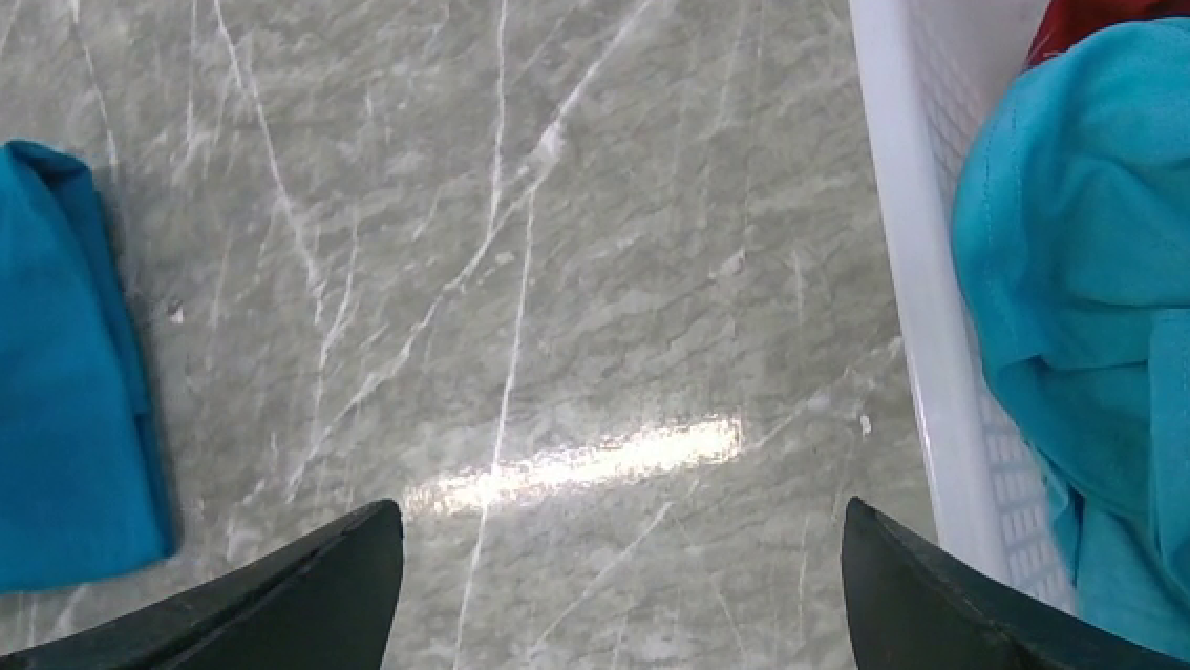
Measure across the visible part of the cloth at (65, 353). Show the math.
Physical size: about 23.3 cm
Edge pixels: (65, 156), (65, 584)
Apparent size = 584 - 156 = 428 px
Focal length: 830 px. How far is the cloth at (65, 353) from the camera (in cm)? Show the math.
Distance from the camera = focal length * physical size / apparent size = 830 * 23.3 / 428 = 45.2 cm
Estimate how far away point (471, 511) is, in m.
0.369
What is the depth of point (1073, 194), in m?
0.218
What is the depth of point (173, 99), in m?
0.455
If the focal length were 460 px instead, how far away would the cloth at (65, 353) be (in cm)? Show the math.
Distance from the camera = focal length * physical size / apparent size = 460 * 23.3 / 428 = 25.0 cm
